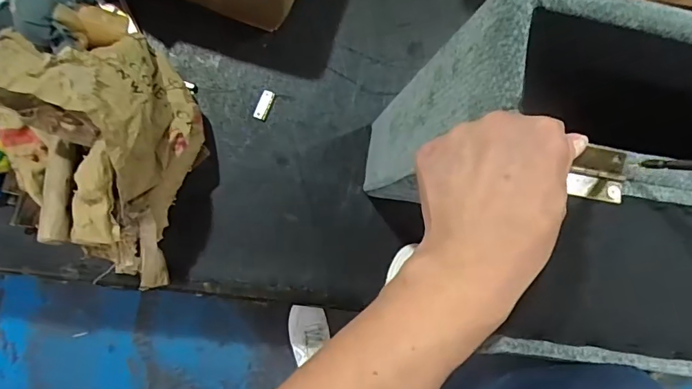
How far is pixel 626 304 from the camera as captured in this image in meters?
0.29

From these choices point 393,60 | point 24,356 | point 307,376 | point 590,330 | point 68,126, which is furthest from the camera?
point 24,356

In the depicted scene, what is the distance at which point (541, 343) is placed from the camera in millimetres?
277

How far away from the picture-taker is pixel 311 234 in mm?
742

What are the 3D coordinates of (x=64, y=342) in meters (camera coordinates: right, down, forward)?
(-0.657, 0.346, 1.020)

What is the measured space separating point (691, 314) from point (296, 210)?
1.796ft

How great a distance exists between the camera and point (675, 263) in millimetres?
295

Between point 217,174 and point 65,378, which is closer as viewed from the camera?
point 217,174

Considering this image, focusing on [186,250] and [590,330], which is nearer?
[590,330]

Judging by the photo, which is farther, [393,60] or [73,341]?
[73,341]

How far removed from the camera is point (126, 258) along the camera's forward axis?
0.58m

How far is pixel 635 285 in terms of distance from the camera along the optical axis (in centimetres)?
29.1

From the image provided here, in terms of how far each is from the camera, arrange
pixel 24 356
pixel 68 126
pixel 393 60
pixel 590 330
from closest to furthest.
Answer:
pixel 590 330, pixel 68 126, pixel 393 60, pixel 24 356

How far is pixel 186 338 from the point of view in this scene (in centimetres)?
105.5

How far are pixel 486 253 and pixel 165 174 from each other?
0.51m

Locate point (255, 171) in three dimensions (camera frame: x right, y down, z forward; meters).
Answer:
(-0.150, -0.038, 0.724)

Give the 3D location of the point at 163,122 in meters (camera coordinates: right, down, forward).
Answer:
(-0.266, -0.105, 0.637)

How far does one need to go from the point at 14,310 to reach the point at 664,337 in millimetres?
1183

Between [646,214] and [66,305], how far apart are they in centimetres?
111.0

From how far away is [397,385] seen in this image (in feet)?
0.68

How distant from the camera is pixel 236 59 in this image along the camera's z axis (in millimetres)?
728

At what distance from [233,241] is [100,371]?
649 mm

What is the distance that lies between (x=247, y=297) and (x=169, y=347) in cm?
46.1
